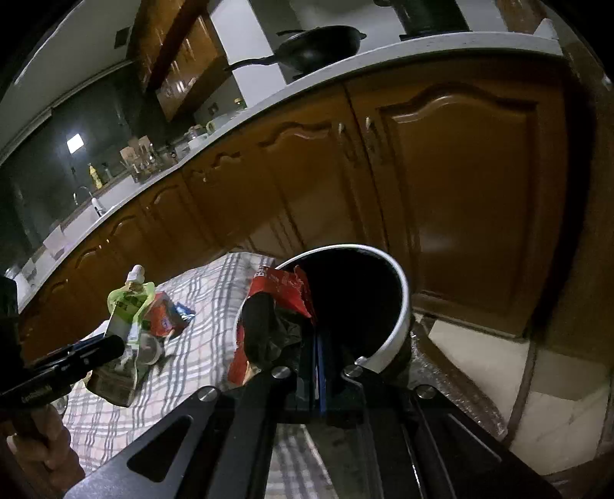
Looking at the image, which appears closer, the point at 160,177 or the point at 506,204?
the point at 506,204

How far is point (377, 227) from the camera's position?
624mm

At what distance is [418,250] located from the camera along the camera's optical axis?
0.576 metres

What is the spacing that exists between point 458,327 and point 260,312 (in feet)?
2.414

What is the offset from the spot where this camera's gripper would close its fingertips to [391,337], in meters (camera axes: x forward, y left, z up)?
(0.051, -0.064, -0.023)

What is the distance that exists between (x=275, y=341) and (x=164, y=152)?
2.065m

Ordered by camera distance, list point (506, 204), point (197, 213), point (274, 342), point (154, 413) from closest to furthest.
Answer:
point (274, 342), point (154, 413), point (506, 204), point (197, 213)

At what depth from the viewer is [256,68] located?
2.624ft

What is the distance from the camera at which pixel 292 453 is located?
16.7cm

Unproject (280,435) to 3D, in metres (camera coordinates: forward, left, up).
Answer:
(0.181, 0.029, -0.163)

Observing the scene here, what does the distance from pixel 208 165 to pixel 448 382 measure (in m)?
1.249

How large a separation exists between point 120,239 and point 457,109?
170.9cm

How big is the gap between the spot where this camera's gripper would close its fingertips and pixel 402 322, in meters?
0.097

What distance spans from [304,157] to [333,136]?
130 millimetres

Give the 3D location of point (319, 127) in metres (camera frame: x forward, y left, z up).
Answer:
(0.520, -0.019, 0.340)

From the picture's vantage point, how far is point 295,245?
970mm

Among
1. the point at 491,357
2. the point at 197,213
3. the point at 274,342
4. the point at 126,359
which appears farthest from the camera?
the point at 197,213

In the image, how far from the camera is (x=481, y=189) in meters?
0.363

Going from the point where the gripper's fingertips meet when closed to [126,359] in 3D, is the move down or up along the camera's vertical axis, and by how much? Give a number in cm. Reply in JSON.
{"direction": "down", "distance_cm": 3.7}

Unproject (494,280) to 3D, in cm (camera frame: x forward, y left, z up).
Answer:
(45.5, -44.8, -4.0)

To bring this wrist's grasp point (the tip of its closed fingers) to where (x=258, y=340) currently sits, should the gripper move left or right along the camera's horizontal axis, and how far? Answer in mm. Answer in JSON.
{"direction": "left", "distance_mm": 26}

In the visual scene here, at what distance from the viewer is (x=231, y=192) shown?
41.06 inches

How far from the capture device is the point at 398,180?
48.7cm

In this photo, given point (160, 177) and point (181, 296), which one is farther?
point (160, 177)

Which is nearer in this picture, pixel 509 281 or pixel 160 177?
pixel 509 281

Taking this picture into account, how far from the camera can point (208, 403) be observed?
0.209 ft

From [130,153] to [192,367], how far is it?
6.359 ft
